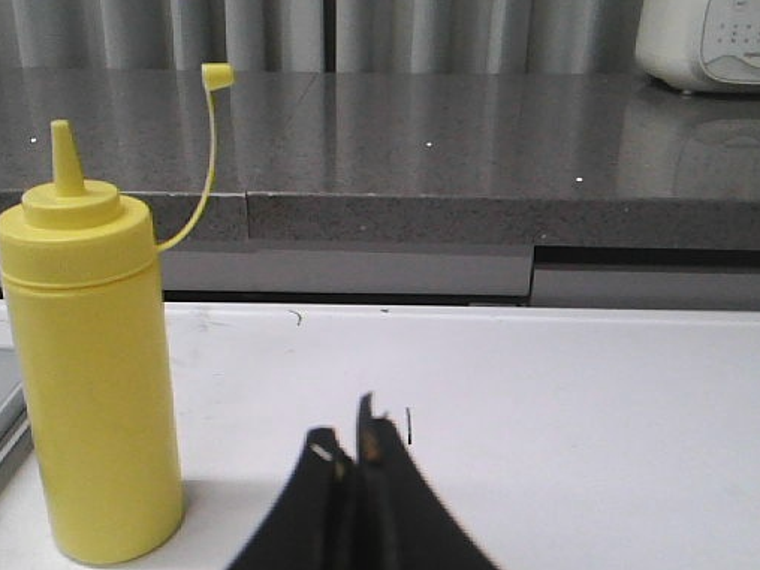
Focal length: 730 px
Am I, at my fingertips, closer than 30 centimeters to the bottle near x=97, y=388? Return a boolean.
true

